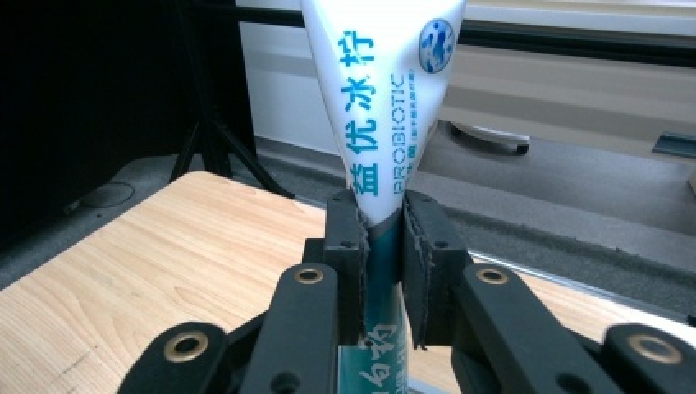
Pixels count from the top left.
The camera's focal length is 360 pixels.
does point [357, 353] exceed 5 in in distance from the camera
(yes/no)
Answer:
No.
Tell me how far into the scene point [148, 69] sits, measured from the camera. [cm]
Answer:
It's about 137.2 cm away.
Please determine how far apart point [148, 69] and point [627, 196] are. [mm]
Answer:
Looks like 1998 mm.
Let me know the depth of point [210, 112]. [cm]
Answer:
About 138.4 cm from the camera.
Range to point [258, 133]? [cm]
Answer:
Roughly 179.0 cm from the viewpoint.
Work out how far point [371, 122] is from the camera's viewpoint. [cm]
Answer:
I'd estimate 8.3 cm.
